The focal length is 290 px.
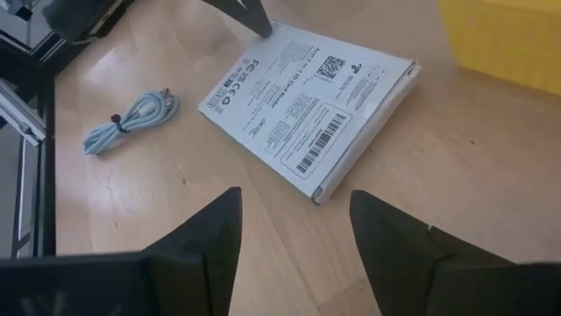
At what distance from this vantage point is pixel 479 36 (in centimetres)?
11.3

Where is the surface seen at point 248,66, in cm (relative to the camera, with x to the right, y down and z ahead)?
(-2.2, -6.4, 19.6)

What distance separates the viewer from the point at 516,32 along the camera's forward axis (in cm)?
9.9

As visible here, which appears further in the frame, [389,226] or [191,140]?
[191,140]

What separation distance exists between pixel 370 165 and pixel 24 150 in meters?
0.396

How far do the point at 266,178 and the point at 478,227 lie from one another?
0.106 m

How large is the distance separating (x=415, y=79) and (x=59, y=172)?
1.074ft

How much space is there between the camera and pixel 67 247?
0.233 metres

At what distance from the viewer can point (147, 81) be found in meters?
0.276

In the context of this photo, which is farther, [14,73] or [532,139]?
[14,73]

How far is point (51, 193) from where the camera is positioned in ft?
0.912

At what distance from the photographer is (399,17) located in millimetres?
172

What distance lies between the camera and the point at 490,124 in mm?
128

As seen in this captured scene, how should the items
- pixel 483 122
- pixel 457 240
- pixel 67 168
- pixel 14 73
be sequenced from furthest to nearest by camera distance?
1. pixel 14 73
2. pixel 67 168
3. pixel 483 122
4. pixel 457 240

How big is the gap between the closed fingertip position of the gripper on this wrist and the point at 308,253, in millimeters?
44

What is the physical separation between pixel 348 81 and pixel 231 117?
76mm

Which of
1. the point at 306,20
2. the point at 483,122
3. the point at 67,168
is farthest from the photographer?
the point at 67,168

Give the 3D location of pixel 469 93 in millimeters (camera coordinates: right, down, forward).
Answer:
(92, -32, 137)

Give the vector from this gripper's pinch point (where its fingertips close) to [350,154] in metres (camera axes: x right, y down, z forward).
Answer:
(0.024, -0.021, 0.032)

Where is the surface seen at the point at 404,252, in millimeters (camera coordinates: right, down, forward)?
(32, 24, 73)

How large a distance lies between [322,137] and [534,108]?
0.304 feet

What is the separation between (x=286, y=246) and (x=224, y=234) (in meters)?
0.081

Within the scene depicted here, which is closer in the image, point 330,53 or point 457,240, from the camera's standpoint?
point 457,240

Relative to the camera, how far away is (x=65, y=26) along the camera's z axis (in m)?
0.155

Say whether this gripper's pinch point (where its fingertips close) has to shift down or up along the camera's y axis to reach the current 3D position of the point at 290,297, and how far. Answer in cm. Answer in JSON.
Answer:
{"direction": "down", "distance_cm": 4.8}

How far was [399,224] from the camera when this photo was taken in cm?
7.7

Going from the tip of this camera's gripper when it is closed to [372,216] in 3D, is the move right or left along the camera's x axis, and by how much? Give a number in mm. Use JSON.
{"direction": "right", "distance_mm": 18}
